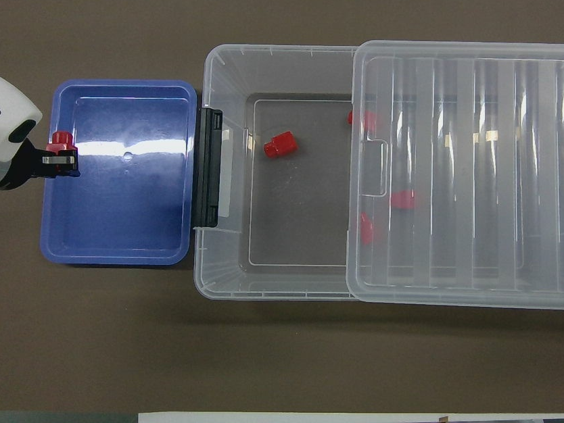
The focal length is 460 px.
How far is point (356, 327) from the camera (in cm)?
83.2
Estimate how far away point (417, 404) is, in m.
0.812
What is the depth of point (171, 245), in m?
0.836
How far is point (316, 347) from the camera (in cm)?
82.2
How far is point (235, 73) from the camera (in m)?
0.851
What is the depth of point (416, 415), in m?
0.811
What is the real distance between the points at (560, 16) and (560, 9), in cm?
1.6
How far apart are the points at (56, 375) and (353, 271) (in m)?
0.581
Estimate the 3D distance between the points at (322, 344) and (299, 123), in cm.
40.4
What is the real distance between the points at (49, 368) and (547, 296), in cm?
84.0
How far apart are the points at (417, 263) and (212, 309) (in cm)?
39.8
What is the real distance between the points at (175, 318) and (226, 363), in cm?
12.1
